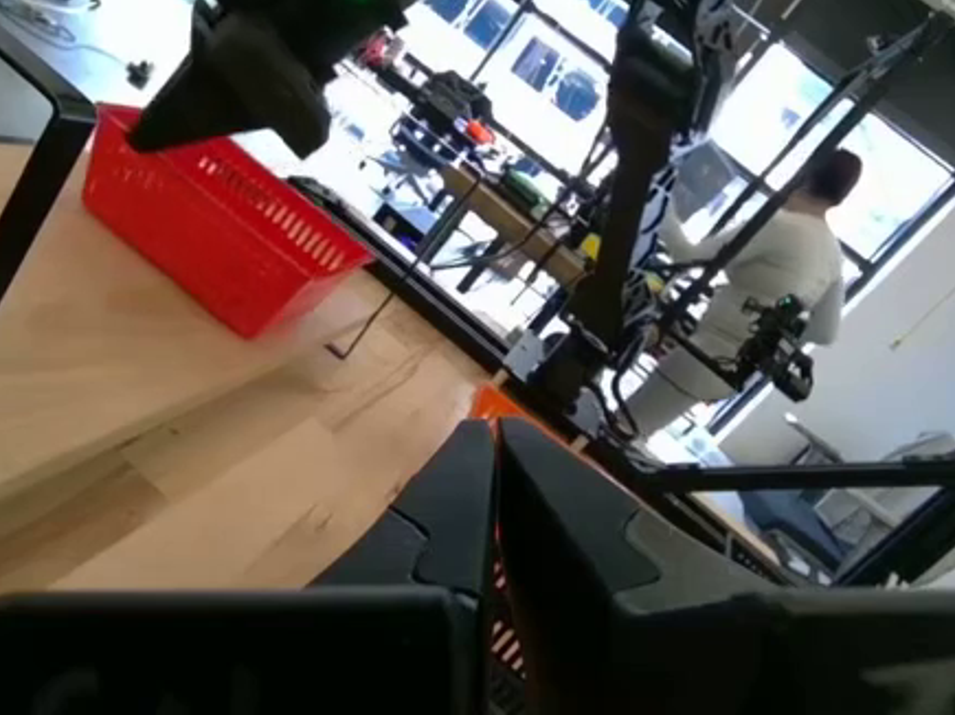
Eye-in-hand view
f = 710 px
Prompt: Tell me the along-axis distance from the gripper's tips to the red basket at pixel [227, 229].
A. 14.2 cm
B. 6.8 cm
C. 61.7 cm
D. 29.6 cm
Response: D

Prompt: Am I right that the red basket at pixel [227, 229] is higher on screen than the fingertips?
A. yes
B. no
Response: A

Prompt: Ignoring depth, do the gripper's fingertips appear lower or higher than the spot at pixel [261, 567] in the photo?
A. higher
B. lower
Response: A

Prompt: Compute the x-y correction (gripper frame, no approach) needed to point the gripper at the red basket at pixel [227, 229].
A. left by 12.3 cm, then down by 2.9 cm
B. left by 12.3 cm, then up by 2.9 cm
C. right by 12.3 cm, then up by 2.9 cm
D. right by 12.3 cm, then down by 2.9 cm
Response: A

